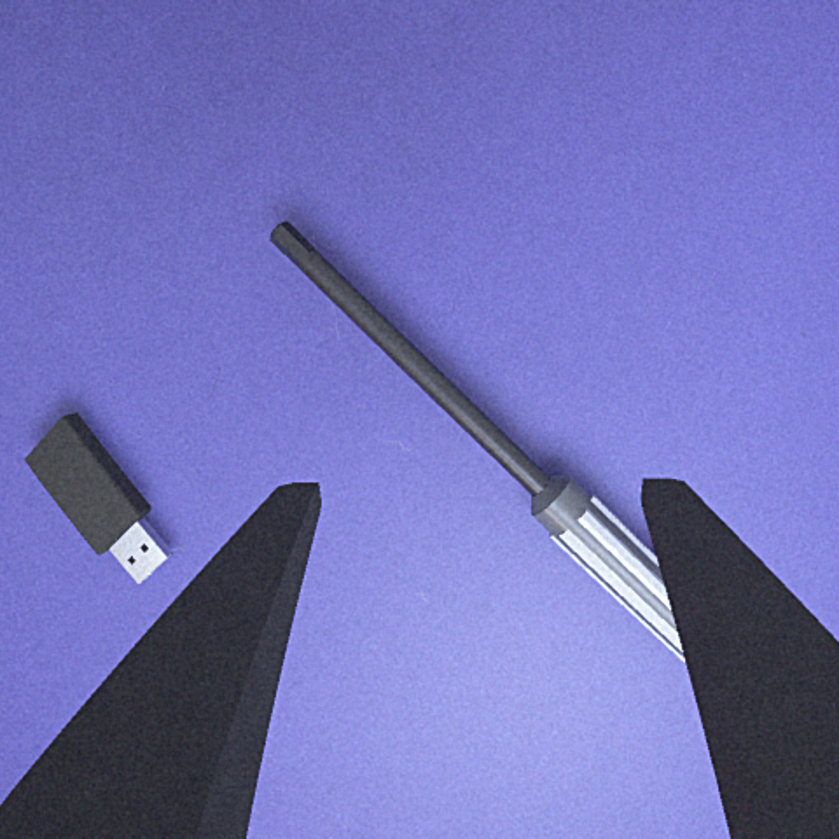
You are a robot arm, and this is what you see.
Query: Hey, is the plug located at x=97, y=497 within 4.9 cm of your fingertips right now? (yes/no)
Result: no
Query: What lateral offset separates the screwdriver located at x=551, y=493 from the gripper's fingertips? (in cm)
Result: 1.6 cm right
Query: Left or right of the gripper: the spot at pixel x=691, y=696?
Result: right
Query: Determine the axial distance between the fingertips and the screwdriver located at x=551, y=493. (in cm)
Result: ~5.0 cm
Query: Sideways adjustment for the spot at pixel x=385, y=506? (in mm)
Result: 23 mm left
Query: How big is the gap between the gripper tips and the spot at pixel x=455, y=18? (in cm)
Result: ~12.3 cm
